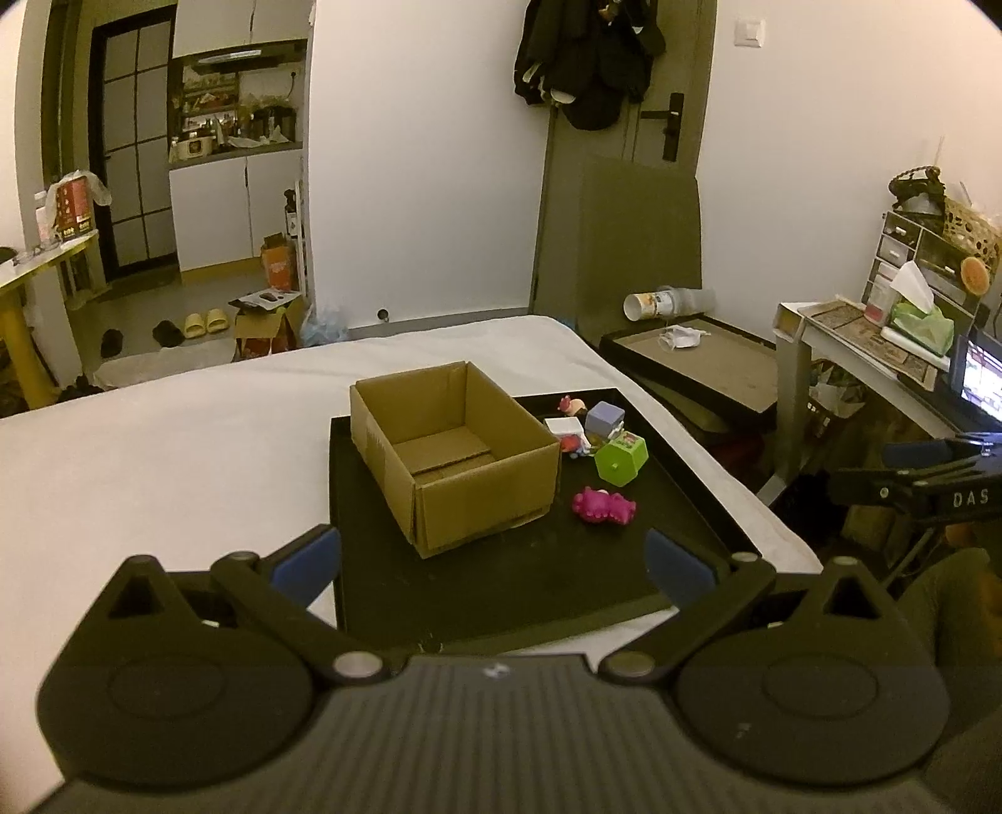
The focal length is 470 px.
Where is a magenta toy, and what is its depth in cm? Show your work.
Pixel: (604, 506)
Endpoints: (572, 502), (635, 514)
Span in the image = sqrt((635 - 572)**2 + (514 - 502)**2) = 64 px
Real span ~ 7.3 cm
Distance from the camera = focal length * real span / span in the image = 470 * 7.3 / 64 = 53.6 cm
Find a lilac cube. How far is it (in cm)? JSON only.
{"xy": [606, 417], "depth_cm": 62.0}
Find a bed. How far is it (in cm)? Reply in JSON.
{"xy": [156, 463], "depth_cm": 52.9}
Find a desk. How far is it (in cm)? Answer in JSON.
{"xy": [877, 345], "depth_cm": 45.0}
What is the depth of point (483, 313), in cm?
205.4
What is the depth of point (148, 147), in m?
2.120
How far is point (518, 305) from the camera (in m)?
2.115
